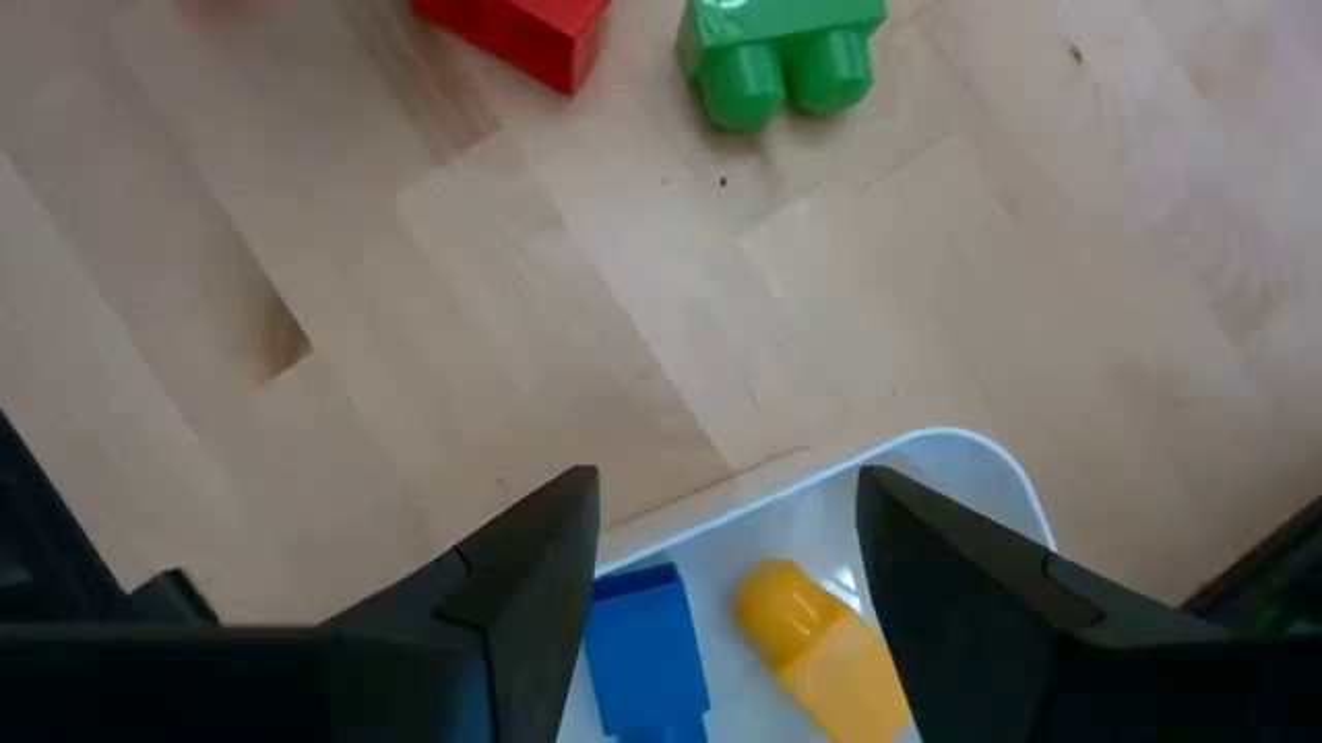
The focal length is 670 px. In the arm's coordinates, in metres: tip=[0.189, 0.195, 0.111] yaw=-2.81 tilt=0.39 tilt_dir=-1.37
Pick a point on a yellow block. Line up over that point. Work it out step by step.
Yellow block: at (829, 651)
Where the gripper would land: (678, 440)
Gap right in the image ≈ 0.046 m
Gap up in the image ≈ -0.064 m
Image right, in the arm's axes = (cos(yaw), sin(yaw)) = (cos(-2.81), sin(-2.81)) = (-0.946, -0.326)
Image up, in the arm's axes = (-sin(yaw), cos(yaw)) = (0.326, -0.946)
Move = gap right * image right + gap up * image up = 0.046 * (-0.946, -0.326) + (-0.064) * (0.326, -0.946) = (-0.064, 0.046) m
Target = tip + move = (0.189, 0.195) + (-0.064, 0.046) = (0.125, 0.241) m
Distance to move = sqrt((-0.064)^2 + 0.046^2) = 0.079 m
Lined up already (within 0.02 m)? 0.079 >= 0.02, so no
